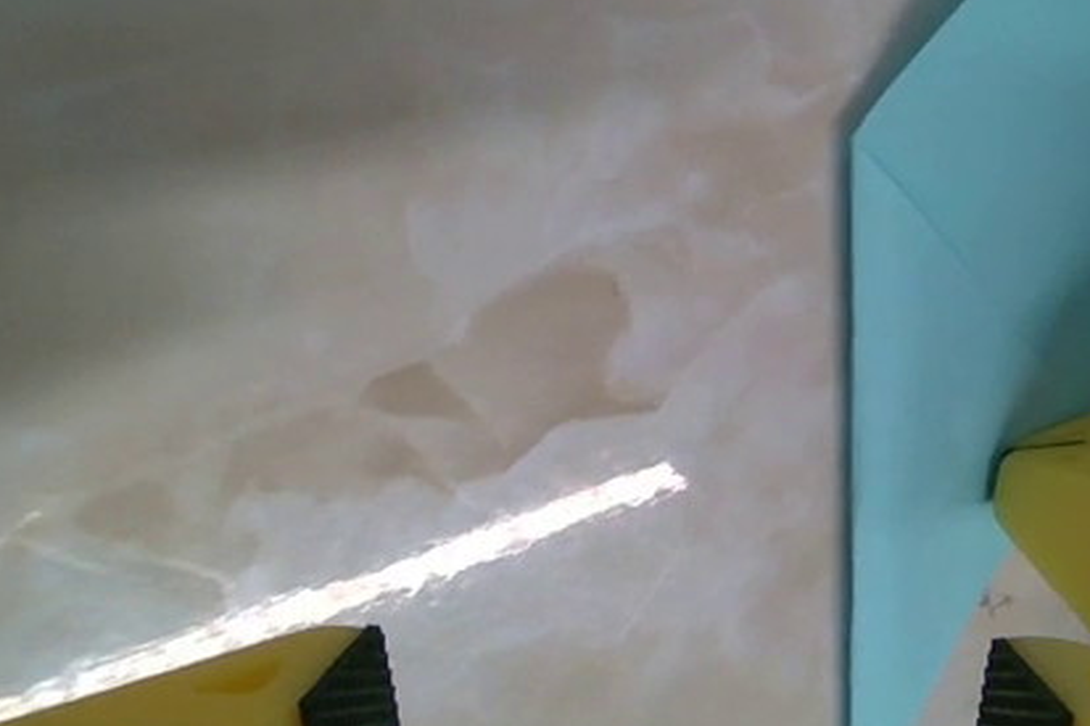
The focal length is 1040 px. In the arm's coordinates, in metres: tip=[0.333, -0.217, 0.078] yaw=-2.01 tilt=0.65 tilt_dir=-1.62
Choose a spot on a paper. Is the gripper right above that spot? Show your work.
Paper: at (1075, 143)
Spot straight below the gripper: (426, 466)
Gap right in the image ~ 0.130 m
Gap up in the image ~ 0.040 m
Image right, in the arm's axes = (cos(yaw), sin(yaw)) = (cos(-2.01), sin(-2.01)) = (-0.425, -0.905)
Image up, in the arm's axes = (-sin(yaw), cos(yaw)) = (0.905, -0.425)
Move = gap right * image right + gap up * image up = 0.130 * (-0.425, -0.905) + 0.040 * (0.905, -0.425) = (-0.019, -0.135) m
New position = tip + move = (0.333, -0.217) + (-0.019, -0.135) = (0.314, -0.352) m
Distance to move = sqrt((-0.019)**2 + (-0.135)**2) = 0.136 m
Lined up (within 0.02 m)? 0.136 >= 0.02, so no
